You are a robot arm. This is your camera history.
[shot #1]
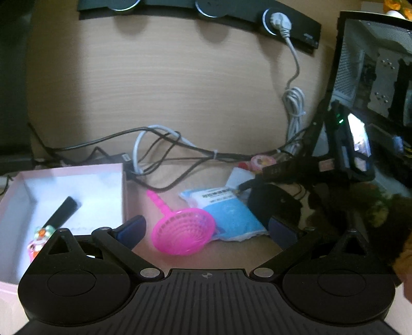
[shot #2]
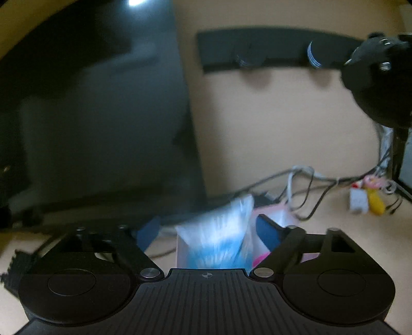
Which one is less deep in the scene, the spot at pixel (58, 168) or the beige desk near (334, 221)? That's the spot at pixel (58, 168).
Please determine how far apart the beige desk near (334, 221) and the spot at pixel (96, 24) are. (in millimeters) That's roughly 543 mm.
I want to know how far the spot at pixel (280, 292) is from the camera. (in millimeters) It's 48 mm away.
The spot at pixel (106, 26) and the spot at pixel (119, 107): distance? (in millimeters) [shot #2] I get 125 mm.
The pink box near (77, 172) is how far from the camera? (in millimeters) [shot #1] Depth: 239 mm.
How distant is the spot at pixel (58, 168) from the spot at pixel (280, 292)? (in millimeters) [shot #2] 324 mm
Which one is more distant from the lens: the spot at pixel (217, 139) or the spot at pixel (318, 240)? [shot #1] The spot at pixel (217, 139) is deeper.
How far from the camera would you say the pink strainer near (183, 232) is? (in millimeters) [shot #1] I'd say 233 mm.
